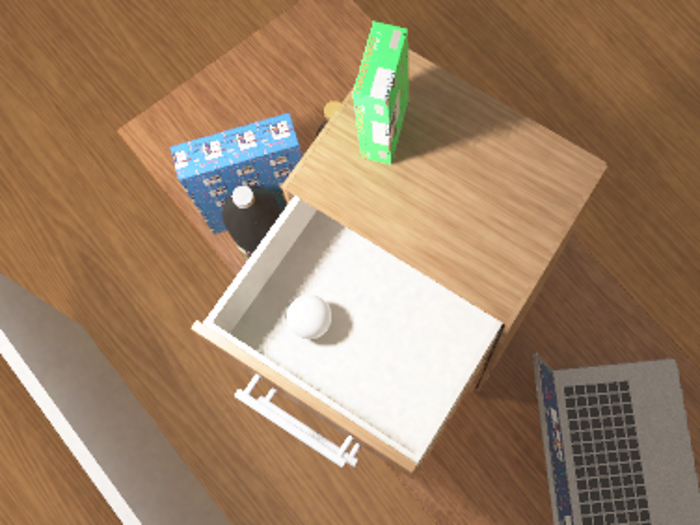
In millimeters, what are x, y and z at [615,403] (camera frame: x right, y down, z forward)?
(449, 237, 1664)

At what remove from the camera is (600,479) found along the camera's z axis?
1634 mm

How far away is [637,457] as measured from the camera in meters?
1.639

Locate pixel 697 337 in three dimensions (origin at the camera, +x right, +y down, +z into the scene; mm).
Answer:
(868, 190, 2431)

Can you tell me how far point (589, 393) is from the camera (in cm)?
167.0

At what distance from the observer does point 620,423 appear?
5.428ft

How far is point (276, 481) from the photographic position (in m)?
2.410

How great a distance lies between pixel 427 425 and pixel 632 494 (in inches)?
21.12

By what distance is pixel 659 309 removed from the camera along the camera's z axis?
245.5cm

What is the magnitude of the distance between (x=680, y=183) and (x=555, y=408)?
45.16 inches

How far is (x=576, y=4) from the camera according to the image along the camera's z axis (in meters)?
2.691

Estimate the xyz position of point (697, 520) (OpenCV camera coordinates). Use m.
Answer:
(0.566, 0.419, 1.608)

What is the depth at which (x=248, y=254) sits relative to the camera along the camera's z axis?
164.1 centimetres

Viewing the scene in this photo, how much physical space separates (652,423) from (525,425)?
0.212 m

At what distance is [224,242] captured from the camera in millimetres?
1792
